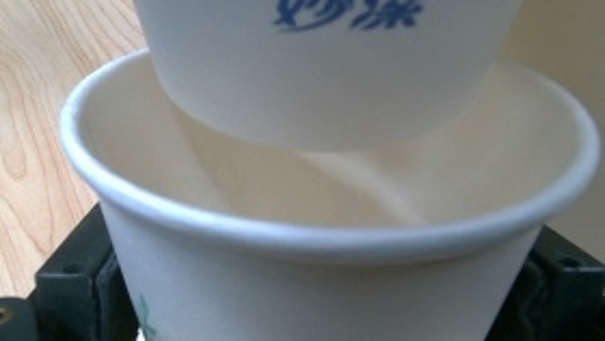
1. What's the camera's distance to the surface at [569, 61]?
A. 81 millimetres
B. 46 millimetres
A.
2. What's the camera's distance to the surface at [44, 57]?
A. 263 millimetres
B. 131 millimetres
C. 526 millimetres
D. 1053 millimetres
A.
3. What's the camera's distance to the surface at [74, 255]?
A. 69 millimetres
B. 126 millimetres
A.
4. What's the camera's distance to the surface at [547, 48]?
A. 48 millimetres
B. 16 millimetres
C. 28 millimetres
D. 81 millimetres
D.
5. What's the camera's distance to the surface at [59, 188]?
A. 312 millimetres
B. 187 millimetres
B.
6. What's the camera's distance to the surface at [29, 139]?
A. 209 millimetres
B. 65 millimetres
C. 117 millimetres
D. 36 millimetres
A.
